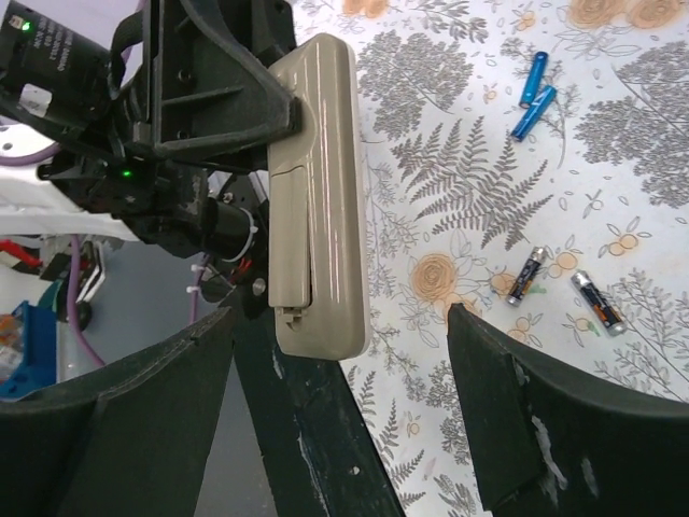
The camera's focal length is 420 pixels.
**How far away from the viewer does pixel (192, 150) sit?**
about 198 mm

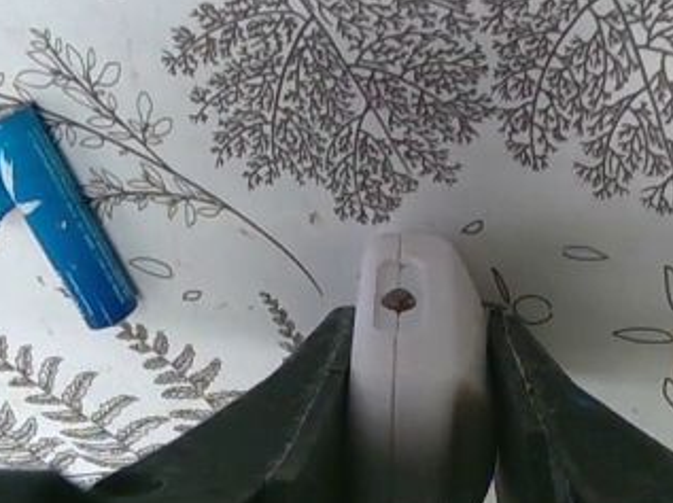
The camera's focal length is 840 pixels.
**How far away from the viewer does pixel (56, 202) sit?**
about 152 mm

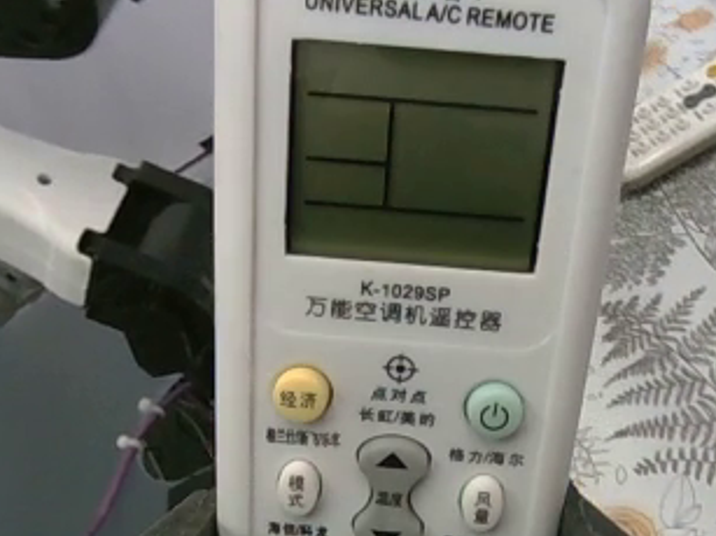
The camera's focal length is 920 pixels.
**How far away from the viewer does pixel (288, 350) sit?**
about 116 mm

